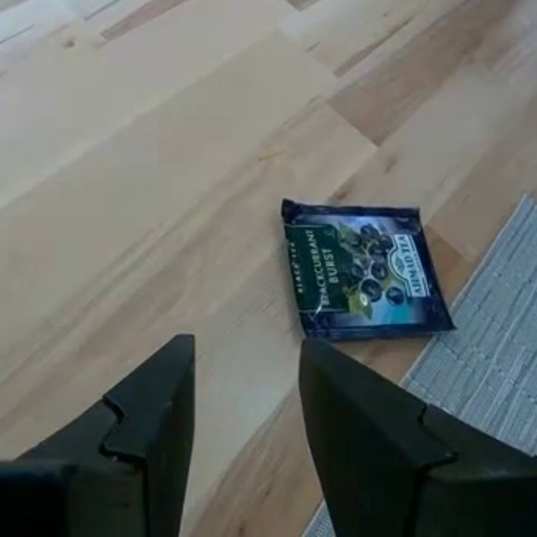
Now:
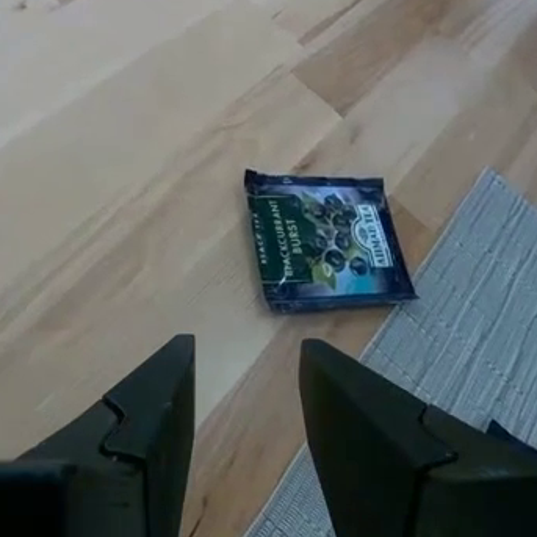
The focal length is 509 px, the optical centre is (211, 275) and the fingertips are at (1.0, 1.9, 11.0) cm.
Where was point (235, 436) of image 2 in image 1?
[270, 466]
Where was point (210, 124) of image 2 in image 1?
[247, 155]
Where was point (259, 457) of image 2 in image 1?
[293, 489]
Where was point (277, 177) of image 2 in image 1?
[314, 207]
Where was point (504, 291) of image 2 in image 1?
out of view
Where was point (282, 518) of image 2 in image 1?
out of view
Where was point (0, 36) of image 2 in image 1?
[49, 73]
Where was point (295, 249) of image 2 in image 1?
[331, 278]
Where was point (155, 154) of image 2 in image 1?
[195, 184]
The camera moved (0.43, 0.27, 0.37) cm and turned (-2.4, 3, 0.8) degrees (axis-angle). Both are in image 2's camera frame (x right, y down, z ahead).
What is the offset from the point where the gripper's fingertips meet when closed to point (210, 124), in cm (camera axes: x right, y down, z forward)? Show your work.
Match in image 1: (247, 155)
Lens distortion: small, but there's too little parallax to triangulate reliably
Depth by eye ~ 24.0 cm
Right of the camera = (x - centre x) * depth / focal length = (210 - 211) * 24.0 / 509 = 0.0 cm
Down from the camera = (y - centre y) * depth / focal length = (124 - 275) * 24.0 / 509 = -7.1 cm
Offset = (right, down, depth) - fingertips = (0.0, -7.1, 24.0) - (1.0, 1.9, 11.0) = (-1.0, -9.0, 13.0) cm
Between the fingers? no
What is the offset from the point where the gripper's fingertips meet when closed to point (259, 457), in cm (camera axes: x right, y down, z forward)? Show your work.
Match in image 1: (293, 489)
Lens distortion: small
With the camera's turn undone = (293, 489) rotated by (2.4, -3, -0.8) degrees = (268, 462)
Disparity in x = 268 - 259 = 9 px, too small to triangulate
Depth by eye ~ 18.7 cm
Right of the camera = (x - centre x) * depth / focal length = (259 - 211) * 18.7 / 509 = 1.8 cm
Down from the camera = (y - centre y) * depth / focal length = (457 - 275) * 18.7 / 509 = 6.7 cm
Offset = (right, down, depth) - fingertips = (1.8, 6.7, 18.7) - (1.0, 1.9, 11.0) = (0.8, 4.8, 7.7) cm
Between the fingers? no
